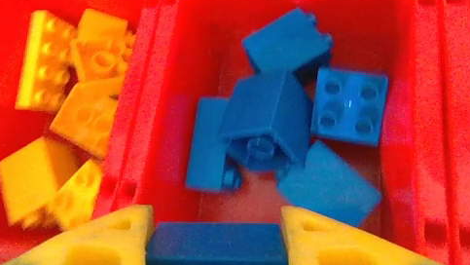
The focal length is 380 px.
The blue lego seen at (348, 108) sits 7 in from the camera.
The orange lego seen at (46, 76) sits 10 in from the camera.
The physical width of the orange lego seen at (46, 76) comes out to 1 in.
